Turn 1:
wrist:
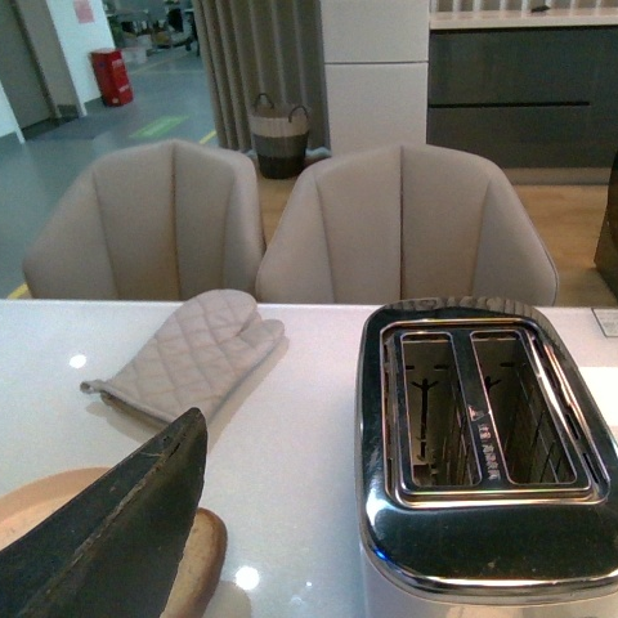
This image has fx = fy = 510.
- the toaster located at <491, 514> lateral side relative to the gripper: Right
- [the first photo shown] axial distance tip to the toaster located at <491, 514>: 9.8 cm
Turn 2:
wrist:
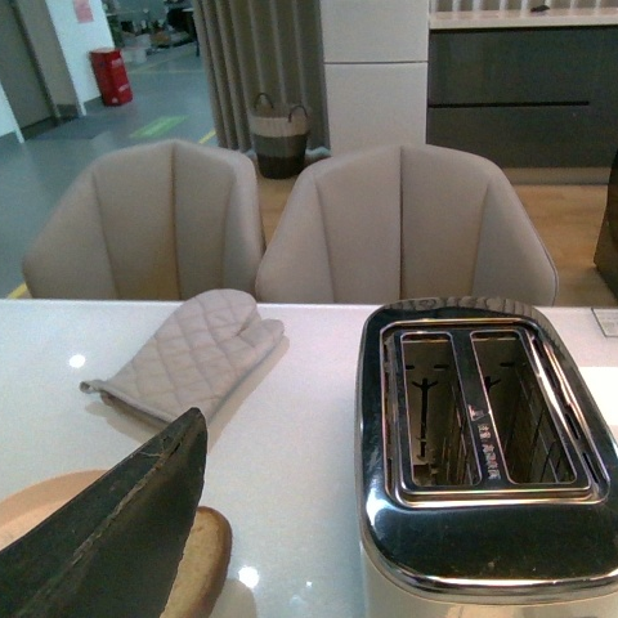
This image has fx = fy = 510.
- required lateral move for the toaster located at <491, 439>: Right
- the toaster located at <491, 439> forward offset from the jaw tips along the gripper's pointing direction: 14.8 cm
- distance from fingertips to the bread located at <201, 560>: 35.1 cm
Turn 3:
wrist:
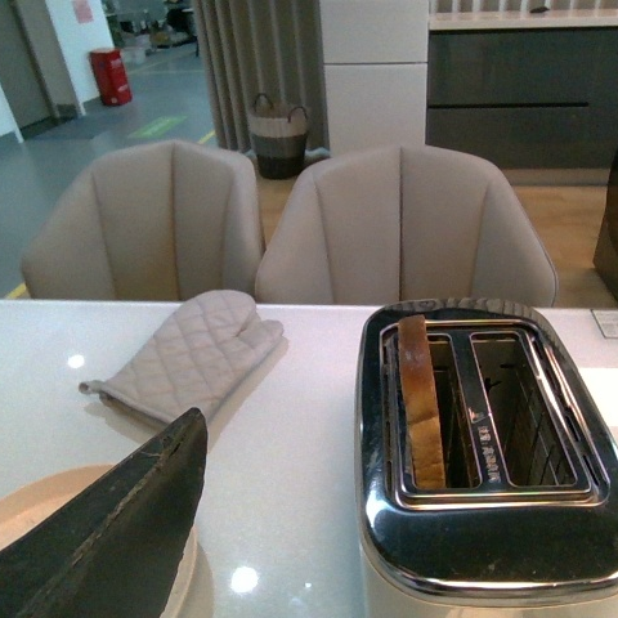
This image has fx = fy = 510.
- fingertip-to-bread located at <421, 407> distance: 21.2 cm
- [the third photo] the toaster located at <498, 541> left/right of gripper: Right
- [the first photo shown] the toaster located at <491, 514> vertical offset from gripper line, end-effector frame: 14.7 cm down
